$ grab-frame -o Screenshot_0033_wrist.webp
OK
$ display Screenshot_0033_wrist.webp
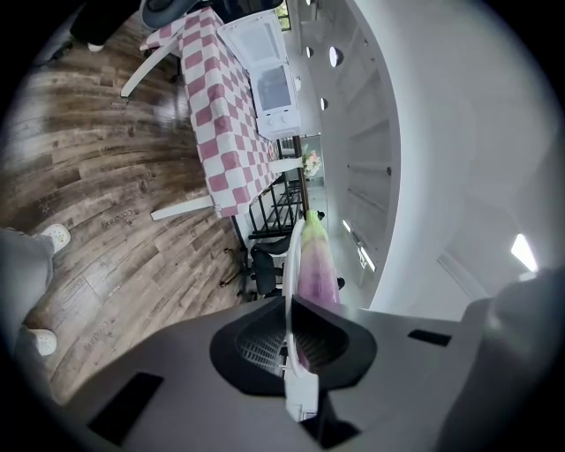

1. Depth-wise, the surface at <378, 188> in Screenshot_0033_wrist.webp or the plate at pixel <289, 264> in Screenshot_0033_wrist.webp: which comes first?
The plate at pixel <289, 264> in Screenshot_0033_wrist.webp.
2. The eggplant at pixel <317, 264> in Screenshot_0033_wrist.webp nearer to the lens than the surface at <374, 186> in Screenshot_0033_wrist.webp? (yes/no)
Yes.
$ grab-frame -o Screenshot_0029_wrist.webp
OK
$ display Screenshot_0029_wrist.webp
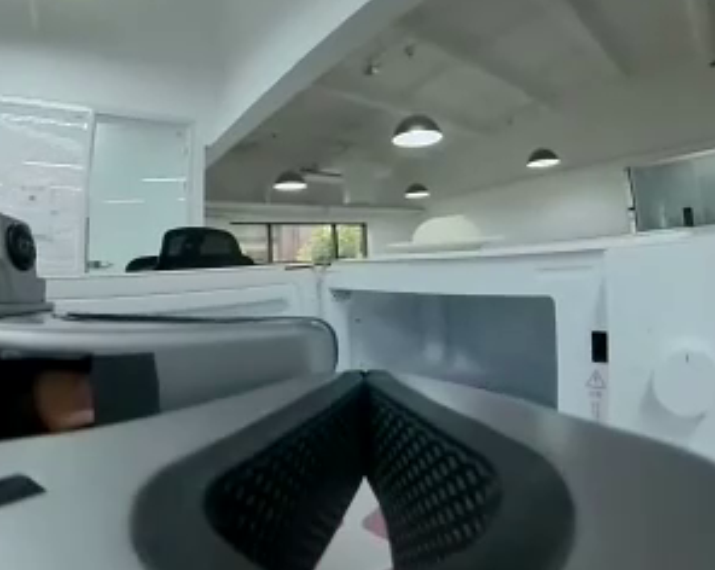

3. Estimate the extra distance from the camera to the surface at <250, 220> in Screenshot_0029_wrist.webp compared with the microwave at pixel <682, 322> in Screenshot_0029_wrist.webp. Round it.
520 cm.
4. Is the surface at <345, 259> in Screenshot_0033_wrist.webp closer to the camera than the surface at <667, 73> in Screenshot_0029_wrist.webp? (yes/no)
No.
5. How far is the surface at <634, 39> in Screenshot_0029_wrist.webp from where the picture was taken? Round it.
273 cm.
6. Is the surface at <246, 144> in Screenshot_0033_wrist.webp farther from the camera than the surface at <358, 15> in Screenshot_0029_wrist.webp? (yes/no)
No.
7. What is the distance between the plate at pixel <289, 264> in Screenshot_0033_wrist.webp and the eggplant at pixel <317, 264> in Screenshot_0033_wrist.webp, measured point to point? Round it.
3 cm.
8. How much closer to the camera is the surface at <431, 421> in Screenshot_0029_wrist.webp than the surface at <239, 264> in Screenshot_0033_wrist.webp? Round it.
164 cm.
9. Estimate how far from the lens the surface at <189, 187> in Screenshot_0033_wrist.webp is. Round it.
100 cm.
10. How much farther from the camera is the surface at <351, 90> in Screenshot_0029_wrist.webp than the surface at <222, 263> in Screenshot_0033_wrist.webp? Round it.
257 cm.
